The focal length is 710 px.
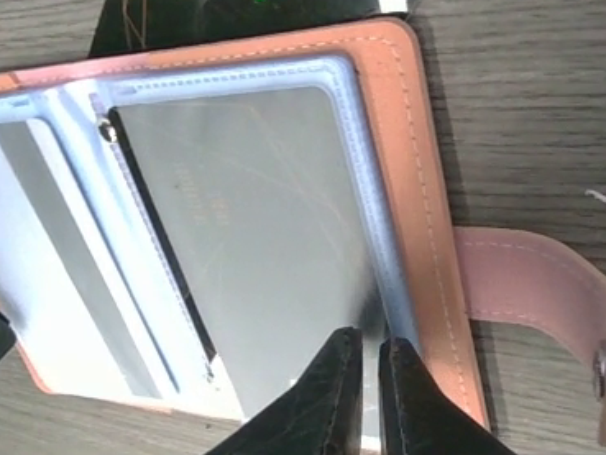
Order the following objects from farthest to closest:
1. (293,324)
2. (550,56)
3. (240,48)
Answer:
1. (293,324)
2. (240,48)
3. (550,56)

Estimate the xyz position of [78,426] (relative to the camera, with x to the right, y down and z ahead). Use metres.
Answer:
(-0.081, 0.073, 0.266)

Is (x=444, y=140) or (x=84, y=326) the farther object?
(x=84, y=326)

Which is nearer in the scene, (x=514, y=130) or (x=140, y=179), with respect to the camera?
(x=514, y=130)

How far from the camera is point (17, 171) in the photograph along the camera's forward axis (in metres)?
0.185

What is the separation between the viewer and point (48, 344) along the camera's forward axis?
0.222m

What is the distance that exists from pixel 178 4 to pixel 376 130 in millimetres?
49

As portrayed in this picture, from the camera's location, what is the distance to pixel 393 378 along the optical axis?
111 millimetres

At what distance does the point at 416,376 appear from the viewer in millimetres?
111

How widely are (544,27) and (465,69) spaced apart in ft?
0.050

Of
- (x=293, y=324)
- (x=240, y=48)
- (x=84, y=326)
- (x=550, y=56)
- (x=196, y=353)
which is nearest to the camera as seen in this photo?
(x=550, y=56)

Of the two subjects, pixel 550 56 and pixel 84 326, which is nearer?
pixel 550 56

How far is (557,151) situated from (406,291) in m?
0.041

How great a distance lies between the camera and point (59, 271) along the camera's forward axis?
7.76 inches

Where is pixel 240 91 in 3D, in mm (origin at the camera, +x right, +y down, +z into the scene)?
(-11, -25, 136)

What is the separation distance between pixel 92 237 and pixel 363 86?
8.8cm

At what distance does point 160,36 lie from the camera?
152 millimetres

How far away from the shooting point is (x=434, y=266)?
0.445ft

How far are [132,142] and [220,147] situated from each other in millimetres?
24

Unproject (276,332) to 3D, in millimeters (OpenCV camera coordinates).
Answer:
(-6, 24, 165)

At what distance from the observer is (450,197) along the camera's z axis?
13.5cm

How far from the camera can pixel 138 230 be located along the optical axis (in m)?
0.172
